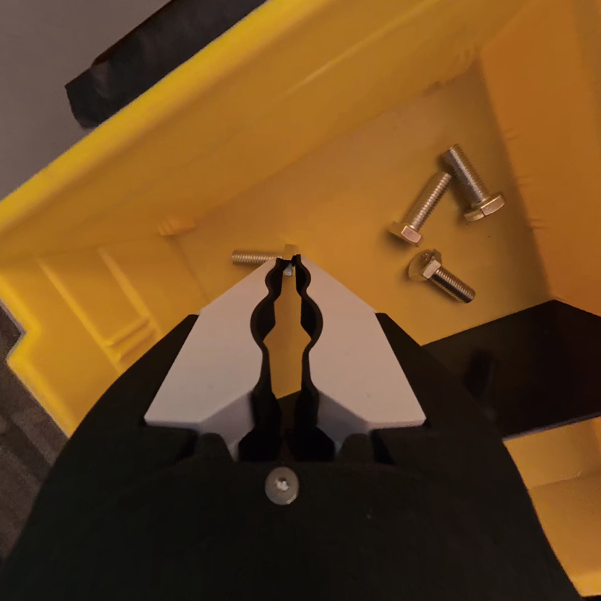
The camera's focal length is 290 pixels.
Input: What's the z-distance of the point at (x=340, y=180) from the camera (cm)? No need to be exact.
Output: approx. 15 cm
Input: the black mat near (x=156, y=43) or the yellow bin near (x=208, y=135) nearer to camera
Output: the yellow bin
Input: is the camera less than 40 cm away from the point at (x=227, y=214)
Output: yep
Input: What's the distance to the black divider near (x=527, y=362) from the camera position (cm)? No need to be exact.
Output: approx. 14 cm
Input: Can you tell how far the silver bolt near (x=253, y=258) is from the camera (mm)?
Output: approx. 168 mm
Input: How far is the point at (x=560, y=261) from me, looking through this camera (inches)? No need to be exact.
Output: approx. 6 in
